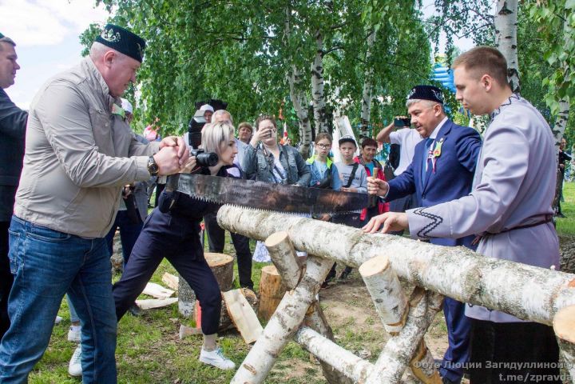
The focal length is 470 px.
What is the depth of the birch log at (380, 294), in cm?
229.5
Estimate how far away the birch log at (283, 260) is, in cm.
286.1
